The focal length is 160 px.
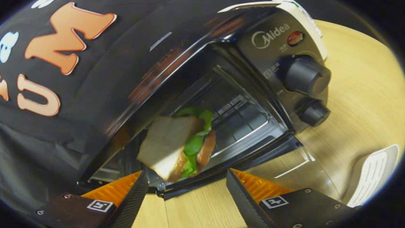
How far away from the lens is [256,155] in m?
0.191

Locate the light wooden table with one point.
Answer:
[361, 99]

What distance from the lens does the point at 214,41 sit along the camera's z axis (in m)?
0.072

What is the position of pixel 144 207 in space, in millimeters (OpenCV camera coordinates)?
(-138, 270, 305)

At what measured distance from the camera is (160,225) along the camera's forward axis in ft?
0.777

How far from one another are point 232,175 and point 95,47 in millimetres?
535

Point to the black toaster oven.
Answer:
(257, 84)

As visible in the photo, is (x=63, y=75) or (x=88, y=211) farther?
(x=63, y=75)

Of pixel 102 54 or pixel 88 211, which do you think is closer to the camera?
pixel 88 211

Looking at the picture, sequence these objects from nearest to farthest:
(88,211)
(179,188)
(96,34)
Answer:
(88,211)
(179,188)
(96,34)

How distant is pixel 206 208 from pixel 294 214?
19.3 centimetres

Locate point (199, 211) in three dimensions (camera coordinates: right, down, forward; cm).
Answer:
(0.0, 18.4, 21.0)

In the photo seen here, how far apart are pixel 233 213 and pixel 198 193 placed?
8.2cm

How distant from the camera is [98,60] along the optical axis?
1.314 feet

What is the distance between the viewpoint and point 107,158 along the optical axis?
0.452 ft

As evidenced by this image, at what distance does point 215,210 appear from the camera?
19.5 cm

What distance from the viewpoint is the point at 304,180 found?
0.142 meters

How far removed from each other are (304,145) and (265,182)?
10.0 cm

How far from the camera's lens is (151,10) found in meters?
0.349
